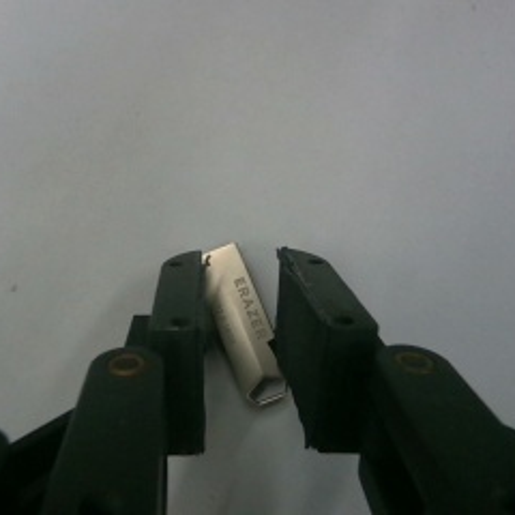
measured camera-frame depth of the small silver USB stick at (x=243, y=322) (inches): 3.7
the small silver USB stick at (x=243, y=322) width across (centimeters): 1.0
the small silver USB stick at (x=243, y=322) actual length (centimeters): 3.9
